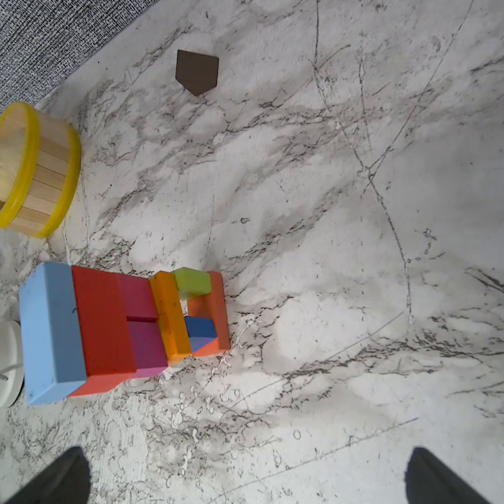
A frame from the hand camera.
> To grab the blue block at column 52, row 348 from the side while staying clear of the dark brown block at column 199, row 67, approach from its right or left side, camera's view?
Left
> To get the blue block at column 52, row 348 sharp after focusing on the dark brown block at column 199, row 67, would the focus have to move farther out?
No
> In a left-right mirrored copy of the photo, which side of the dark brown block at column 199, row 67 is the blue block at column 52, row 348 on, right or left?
Right
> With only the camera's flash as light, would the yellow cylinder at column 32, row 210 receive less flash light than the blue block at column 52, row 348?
Yes
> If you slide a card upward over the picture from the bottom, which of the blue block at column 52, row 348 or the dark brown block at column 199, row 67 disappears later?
The dark brown block
